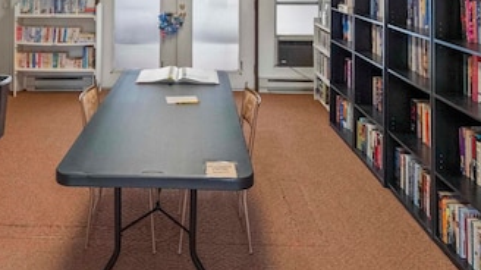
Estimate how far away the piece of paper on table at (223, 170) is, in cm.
253.3
